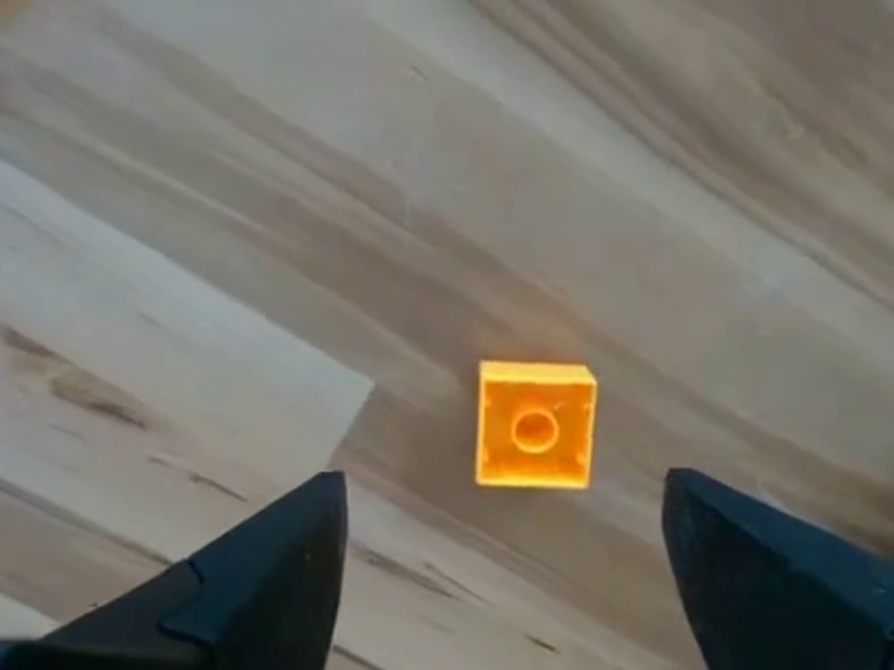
Distance from the jaw tips to the small orange block located at 536,424 along the approach axis? In centimetres, please. Just the number. 8.1
I need to line up with the small orange block located at 536,424. How far sideways? In centimetres, please. Just the number. Count right as positive. +1.5
